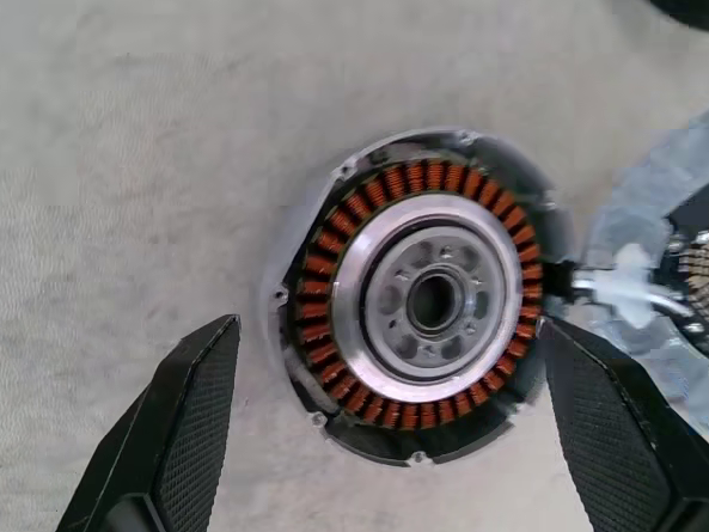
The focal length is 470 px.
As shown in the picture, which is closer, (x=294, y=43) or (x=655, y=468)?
(x=655, y=468)

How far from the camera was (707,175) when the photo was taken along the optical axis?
0.123m

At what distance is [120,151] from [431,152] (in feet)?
0.279

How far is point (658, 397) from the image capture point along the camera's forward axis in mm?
74

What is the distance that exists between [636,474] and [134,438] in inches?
2.87

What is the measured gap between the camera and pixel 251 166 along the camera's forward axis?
134 millimetres

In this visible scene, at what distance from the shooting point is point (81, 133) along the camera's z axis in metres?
0.117

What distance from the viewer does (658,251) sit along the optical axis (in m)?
0.125

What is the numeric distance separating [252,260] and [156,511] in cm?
8.3

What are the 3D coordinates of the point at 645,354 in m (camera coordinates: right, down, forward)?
(0.078, 0.024, 0.128)

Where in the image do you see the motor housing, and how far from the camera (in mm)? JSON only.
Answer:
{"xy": [374, 214], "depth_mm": 128}

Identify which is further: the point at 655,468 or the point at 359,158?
the point at 359,158

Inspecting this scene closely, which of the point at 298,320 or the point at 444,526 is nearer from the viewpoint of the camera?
the point at 298,320

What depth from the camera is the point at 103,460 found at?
6.3 cm

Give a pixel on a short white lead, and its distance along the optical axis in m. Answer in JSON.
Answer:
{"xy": [665, 299], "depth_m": 0.125}

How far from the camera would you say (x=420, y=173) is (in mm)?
133

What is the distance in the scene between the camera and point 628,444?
0.072 meters

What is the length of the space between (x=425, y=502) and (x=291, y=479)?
0.174 ft

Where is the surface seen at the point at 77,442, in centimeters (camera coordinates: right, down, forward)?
(-7.5, 4.8, 12.4)
